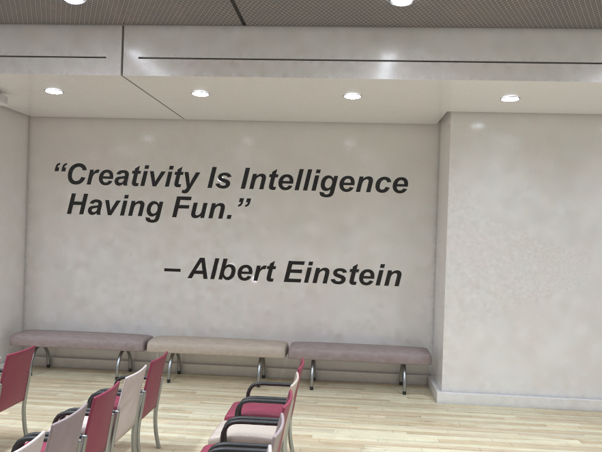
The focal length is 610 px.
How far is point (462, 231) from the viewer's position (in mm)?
7287

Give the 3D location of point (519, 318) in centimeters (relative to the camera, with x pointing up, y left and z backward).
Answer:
(-111, -261, -722)

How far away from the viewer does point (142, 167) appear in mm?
8469

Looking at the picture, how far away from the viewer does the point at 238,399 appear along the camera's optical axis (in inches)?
280

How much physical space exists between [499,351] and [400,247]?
6.13 feet

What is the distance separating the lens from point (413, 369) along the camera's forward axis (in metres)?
8.15

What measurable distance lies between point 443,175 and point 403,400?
2.84 metres

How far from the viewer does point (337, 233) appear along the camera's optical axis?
825 centimetres

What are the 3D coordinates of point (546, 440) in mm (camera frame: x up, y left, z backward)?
(-2144, -2458, -6012)

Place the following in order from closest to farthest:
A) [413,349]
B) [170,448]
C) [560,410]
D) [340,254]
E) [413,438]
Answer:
[170,448] → [413,438] → [560,410] → [413,349] → [340,254]

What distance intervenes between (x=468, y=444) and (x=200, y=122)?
17.5 ft

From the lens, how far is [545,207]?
7.22 meters

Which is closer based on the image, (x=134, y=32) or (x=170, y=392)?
(x=134, y=32)

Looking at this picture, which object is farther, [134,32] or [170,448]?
[134,32]

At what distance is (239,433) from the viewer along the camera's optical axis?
175 inches

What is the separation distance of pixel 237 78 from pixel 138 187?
309 cm

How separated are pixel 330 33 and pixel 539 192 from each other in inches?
127

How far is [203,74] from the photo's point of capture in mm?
5989

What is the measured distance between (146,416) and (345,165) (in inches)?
161

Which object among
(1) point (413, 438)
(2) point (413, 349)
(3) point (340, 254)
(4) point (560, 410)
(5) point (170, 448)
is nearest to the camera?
(5) point (170, 448)

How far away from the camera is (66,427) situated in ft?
11.5

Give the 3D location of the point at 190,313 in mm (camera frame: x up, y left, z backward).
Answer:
(-1209, 1530, -8393)

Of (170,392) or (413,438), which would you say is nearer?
(413,438)
